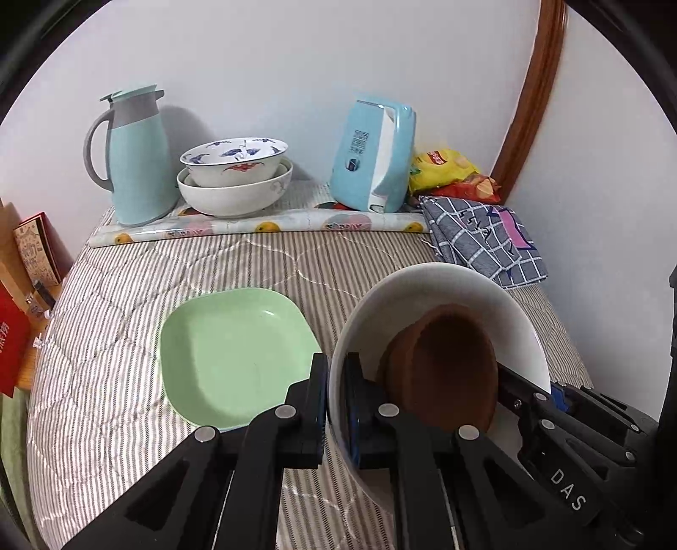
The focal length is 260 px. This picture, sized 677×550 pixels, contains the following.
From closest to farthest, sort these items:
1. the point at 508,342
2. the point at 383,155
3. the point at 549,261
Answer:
the point at 508,342
the point at 383,155
the point at 549,261

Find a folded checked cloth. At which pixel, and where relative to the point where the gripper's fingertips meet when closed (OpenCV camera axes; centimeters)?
(486, 237), offset (28.5, -14.1, 29.0)

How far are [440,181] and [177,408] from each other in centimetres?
56.9

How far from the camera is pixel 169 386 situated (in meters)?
0.173

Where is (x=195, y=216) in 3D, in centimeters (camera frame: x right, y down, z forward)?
(-22.7, -12.7, 36.9)

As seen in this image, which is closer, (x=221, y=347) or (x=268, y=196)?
(x=221, y=347)

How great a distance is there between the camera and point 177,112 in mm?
341

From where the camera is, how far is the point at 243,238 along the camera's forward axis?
0.373 m

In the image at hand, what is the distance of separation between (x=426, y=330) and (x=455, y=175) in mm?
494

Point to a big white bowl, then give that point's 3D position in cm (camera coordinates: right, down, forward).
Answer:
(440,283), at (5.5, -0.6, 12.6)

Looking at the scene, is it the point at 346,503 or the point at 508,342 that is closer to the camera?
the point at 508,342

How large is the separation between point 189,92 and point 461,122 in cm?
60.8

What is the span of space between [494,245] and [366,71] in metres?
0.426

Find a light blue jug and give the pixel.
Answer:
[133, 156]

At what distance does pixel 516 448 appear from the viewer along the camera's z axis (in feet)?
0.342

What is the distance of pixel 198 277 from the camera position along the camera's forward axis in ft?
1.020

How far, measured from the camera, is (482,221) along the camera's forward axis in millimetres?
426

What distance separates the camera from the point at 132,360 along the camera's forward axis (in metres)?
0.220

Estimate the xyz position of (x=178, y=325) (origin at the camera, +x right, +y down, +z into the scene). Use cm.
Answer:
(-15.6, 3.2, 22.6)

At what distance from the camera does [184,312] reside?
9.21 inches
